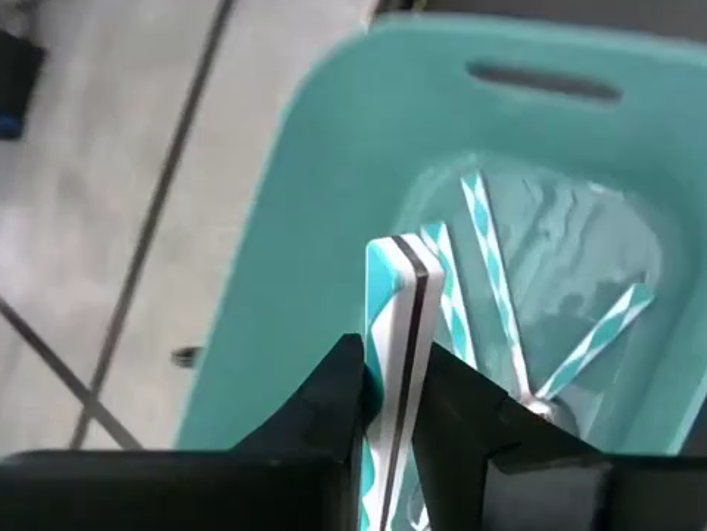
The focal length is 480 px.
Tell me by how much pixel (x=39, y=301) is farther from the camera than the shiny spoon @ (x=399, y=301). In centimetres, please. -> 190.6
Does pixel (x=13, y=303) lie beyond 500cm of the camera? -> No.
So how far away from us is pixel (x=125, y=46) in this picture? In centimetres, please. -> 181.5
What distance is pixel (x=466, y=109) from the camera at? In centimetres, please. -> 23.2
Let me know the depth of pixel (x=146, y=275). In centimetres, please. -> 164.8
